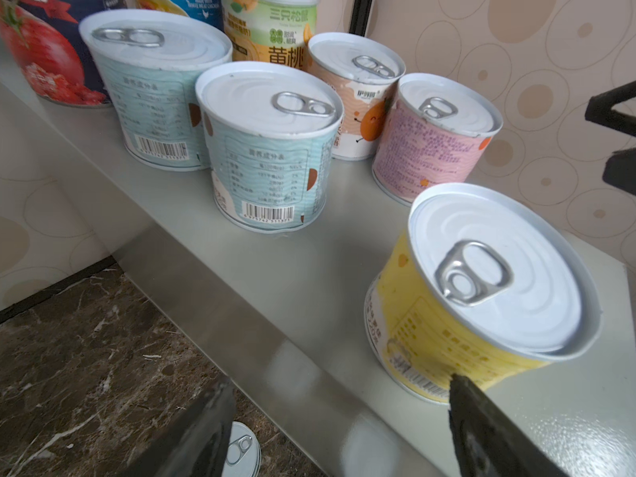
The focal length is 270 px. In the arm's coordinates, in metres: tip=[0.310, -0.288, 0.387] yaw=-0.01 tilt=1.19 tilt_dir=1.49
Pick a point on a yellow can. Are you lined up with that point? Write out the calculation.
Yellow can: at (476, 297)
Going straight down, the gripper lands at: (289, 465)
Offset right in the picture ≈ 0.041 m
Offset up in the picture ≈ 0.021 m
Picture right, in the arm's axes = (cos(yaw), sin(yaw)) = (cos(-0.01), sin(-0.01)) = (1.000, -0.010)
Picture up, in the arm's axes = (-sin(yaw), cos(yaw)) = (0.010, 1.000)
Move = offset right × picture right + offset up × picture up = 0.041 × (1.000, -0.010) + 0.021 × (0.010, 1.000) = (0.041, 0.021) m
New position = tip + move = (0.310, -0.288) + (0.041, 0.021) = (0.351, -0.267) m
Length of the move = √(0.041² + 0.021²) = 0.046 m
Lined up (within 0.02 m)? 0.046 ≥ 0.02, so no
